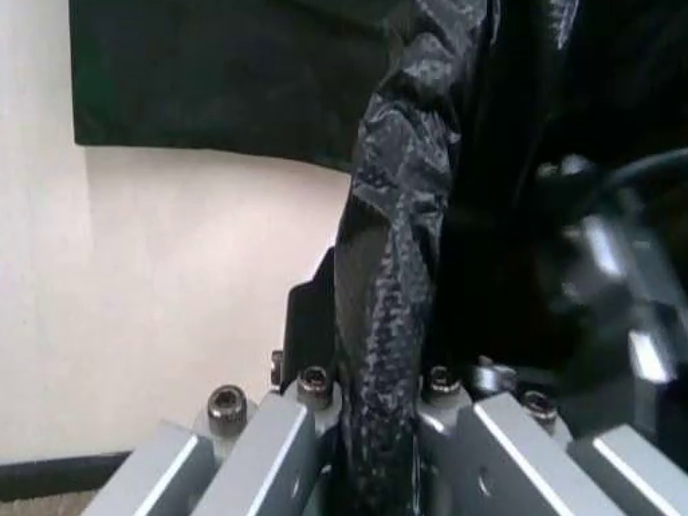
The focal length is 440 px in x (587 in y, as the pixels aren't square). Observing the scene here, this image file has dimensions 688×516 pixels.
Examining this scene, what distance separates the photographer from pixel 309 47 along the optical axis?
0.39 metres

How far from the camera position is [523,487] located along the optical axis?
6.9 cm

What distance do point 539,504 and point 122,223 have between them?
442mm

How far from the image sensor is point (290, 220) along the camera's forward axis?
49.8 centimetres

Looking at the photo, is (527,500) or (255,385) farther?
(255,385)

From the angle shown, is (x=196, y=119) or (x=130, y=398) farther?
(x=130, y=398)

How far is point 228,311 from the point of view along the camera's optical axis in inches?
20.65

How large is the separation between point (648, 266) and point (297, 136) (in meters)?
0.33

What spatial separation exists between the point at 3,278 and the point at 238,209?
0.24 m

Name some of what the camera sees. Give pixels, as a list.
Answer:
- garbage bag [389, 219]

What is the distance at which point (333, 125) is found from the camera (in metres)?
0.44

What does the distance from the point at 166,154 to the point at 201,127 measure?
0.161 feet

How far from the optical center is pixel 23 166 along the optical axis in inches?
14.45

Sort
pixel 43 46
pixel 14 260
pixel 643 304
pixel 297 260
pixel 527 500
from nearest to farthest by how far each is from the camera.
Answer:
pixel 527 500 → pixel 643 304 → pixel 43 46 → pixel 14 260 → pixel 297 260

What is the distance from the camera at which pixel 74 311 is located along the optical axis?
0.45 meters

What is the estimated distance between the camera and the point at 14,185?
0.37 meters

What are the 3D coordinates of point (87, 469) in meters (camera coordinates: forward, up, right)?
(0.554, -0.214, -0.345)

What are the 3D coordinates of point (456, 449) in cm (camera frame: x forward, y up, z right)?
(8.6, -2.8, 2.2)
